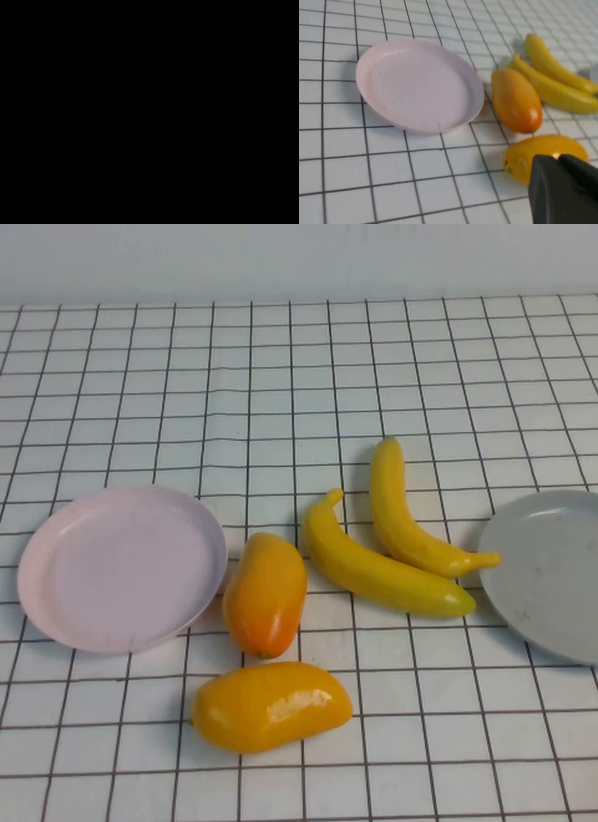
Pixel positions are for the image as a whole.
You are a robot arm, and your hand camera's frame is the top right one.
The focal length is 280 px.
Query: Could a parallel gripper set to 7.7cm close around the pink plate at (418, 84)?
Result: No.
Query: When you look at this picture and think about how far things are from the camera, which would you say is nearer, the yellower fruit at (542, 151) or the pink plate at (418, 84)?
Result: The yellower fruit.
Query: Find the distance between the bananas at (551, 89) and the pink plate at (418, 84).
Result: 20.2cm.
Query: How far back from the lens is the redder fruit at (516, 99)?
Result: 36.5cm.
